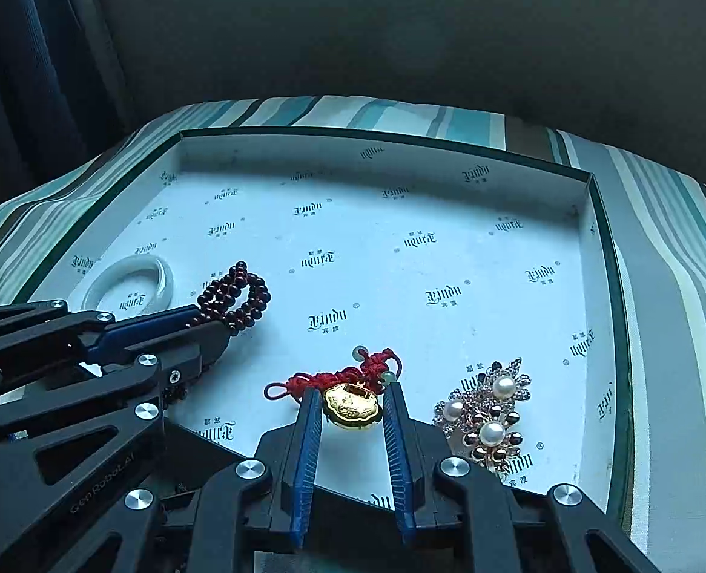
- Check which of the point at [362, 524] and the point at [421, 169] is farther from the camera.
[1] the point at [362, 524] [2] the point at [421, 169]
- 2
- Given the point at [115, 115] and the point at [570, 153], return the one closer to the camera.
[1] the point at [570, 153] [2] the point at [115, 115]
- 1
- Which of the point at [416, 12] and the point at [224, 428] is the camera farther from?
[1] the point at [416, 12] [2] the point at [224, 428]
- 1
